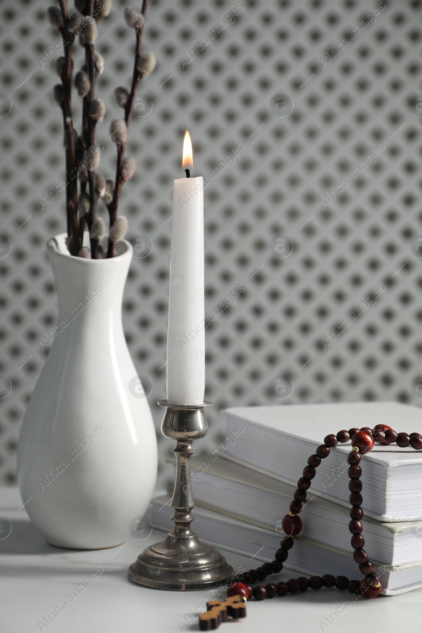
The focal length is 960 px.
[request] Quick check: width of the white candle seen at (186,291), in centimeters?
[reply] 1.8 cm.
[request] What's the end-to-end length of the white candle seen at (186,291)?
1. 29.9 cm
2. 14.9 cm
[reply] 2
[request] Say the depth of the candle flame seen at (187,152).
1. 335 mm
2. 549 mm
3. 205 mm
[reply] 2
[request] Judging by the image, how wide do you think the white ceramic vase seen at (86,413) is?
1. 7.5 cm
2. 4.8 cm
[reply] 1
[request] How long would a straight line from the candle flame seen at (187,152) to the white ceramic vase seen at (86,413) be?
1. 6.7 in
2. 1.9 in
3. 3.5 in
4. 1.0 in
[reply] 1
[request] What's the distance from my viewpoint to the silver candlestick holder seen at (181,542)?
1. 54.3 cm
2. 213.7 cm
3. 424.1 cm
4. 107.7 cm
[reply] 1
